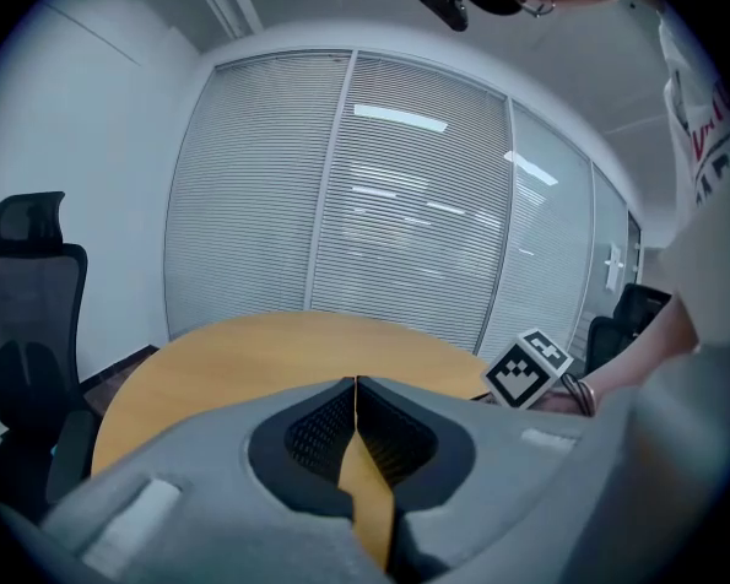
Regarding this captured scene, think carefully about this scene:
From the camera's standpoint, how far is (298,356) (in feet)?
1.58

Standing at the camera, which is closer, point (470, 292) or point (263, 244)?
point (263, 244)

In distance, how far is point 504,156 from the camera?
0.84 meters

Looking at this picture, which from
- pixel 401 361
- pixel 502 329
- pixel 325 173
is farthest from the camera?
pixel 502 329

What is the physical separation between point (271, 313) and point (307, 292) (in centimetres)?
26.1

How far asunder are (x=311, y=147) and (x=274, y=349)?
0.99 meters

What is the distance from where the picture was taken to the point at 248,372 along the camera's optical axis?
1.206 ft

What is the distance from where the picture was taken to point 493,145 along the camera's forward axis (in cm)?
82.5

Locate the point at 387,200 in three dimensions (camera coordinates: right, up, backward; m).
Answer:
(0.115, 0.472, -0.891)

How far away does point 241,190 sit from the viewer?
838 mm

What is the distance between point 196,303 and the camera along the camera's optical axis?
95.7 cm

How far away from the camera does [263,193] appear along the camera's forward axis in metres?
0.85

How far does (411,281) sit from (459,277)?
0.943 ft

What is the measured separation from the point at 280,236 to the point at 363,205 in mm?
467

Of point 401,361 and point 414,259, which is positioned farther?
point 414,259

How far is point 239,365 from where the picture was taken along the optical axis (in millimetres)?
382

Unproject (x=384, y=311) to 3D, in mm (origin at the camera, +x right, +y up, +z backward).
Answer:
(108, -105, -1013)

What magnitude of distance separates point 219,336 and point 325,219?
0.71m

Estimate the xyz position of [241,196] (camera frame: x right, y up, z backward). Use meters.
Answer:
(-0.691, 0.531, -0.846)

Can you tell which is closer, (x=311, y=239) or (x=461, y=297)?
(x=311, y=239)

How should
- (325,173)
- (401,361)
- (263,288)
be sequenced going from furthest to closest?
(263,288) > (325,173) > (401,361)

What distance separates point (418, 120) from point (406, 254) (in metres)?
0.79

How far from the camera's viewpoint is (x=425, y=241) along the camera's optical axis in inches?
37.08
